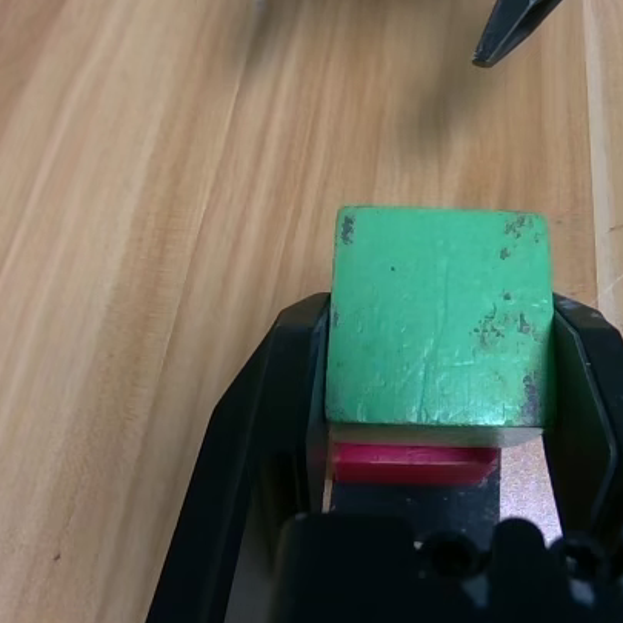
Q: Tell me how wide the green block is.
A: 0.039 metres
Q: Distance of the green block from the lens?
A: 0.107 metres
